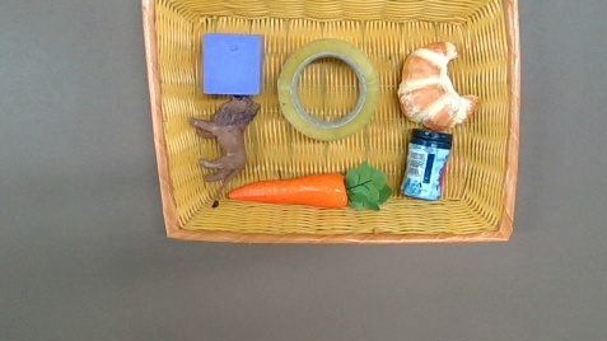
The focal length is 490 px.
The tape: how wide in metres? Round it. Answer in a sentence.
The physical width of the tape comes out to 0.11 meters.
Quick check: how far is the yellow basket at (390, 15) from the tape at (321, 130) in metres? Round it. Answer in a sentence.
The vector from the yellow basket at (390, 15) to the tape at (321, 130) has a length of 0.15 meters.
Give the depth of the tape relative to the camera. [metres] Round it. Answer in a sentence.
From the lens, the tape is about 0.57 meters away.
